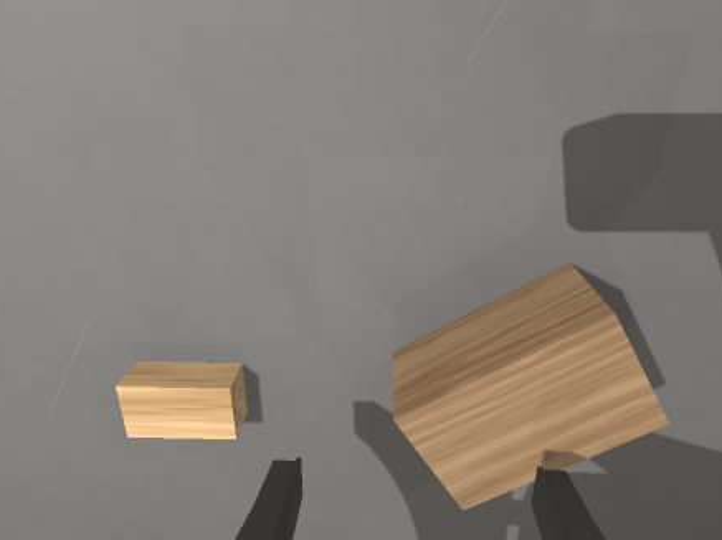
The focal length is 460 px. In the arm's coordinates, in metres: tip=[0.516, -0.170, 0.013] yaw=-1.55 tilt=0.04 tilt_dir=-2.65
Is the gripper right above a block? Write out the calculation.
Block: at (522, 388)
Where the gripper would land: (411, 383)
Offset right in the picture ≈ 0.031 m
Offset up in the picture ≈ 0.027 m
Picture right, in the arm's axes = (cos(yaw), sin(yaw)) = (cos(-1.55), sin(-1.55)) = (0.021, -1.000)
Picture up, in the arm's axes = (-sin(yaw), cos(yaw)) = (1.000, 0.021)
Move = offset right * picture right + offset up * picture up = 0.031 * (0.021, -1.000) + 0.027 * (1.000, 0.021) = (0.028, -0.030) m
New position = tip + move = (0.516, -0.170) + (0.028, -0.030) = (0.544, -0.200) m
Distance to move = sqrt(0.028^2 + (-0.030)^2) = 0.041 m
Lined up (within 0.02 m)? 0.041 >= 0.02, so no
